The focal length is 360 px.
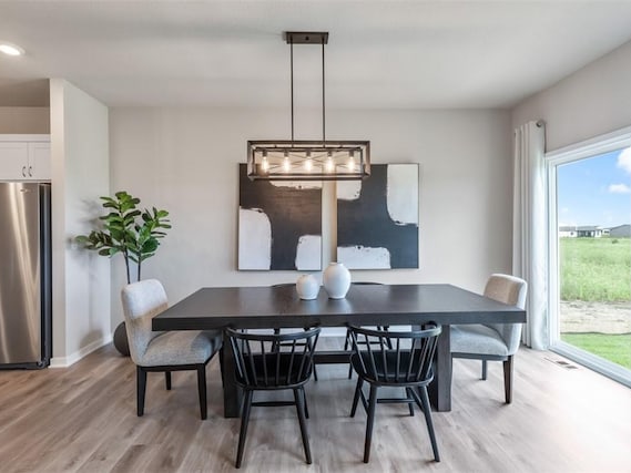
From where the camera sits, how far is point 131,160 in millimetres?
4245

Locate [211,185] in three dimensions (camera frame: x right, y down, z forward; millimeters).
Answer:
(-1267, -619, 4294)

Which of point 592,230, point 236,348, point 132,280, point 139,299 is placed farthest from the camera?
point 132,280

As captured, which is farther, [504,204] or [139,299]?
[504,204]

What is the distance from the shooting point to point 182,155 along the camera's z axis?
4281mm

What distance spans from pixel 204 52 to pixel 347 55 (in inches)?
46.8

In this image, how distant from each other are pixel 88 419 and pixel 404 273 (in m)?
3.42

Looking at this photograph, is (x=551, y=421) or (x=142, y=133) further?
(x=142, y=133)

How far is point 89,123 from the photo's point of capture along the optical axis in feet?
12.7

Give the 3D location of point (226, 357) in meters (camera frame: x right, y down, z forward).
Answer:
(-0.62, 0.84, 2.45)

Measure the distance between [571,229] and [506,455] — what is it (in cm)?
263

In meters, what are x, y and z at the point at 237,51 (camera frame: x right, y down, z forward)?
(-0.64, -1.52, 2.90)

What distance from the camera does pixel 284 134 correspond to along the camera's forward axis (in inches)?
172

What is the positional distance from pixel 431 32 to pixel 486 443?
2.84m

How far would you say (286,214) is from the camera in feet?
14.0

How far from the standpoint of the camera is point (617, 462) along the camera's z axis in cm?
200

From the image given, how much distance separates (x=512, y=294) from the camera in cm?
277

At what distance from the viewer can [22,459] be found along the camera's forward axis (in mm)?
2042

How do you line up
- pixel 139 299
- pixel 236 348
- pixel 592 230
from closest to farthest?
pixel 236 348 → pixel 139 299 → pixel 592 230

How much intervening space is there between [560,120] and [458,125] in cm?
107

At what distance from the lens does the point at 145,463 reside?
1990 mm

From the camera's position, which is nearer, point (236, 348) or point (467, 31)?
point (236, 348)

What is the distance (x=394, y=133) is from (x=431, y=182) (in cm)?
76
